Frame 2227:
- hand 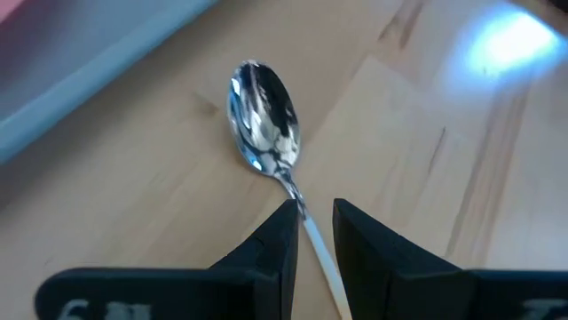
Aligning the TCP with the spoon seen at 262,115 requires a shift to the left.
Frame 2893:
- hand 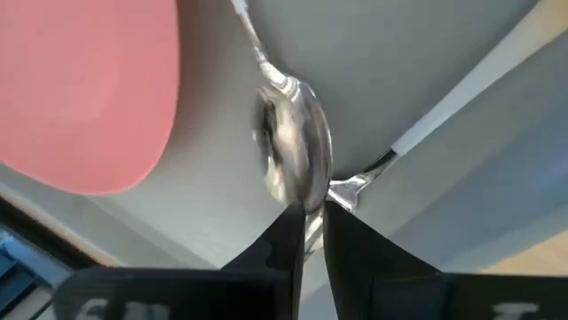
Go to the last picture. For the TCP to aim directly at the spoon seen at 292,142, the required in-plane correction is 0 inches to the left and 1 inch up.
